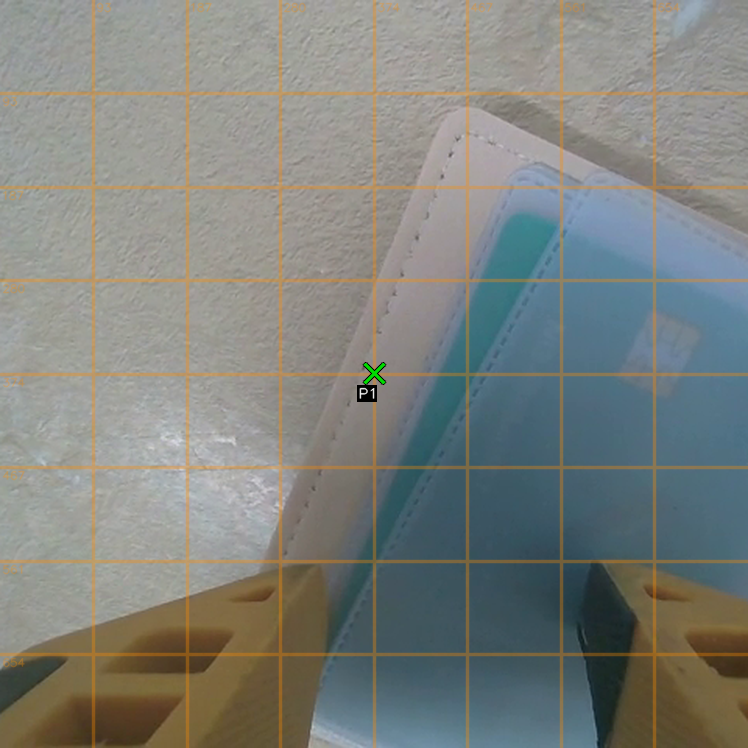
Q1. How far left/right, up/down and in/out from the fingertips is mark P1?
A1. left 14 millimetres / up 28 millimetres / forward 18 millimetres

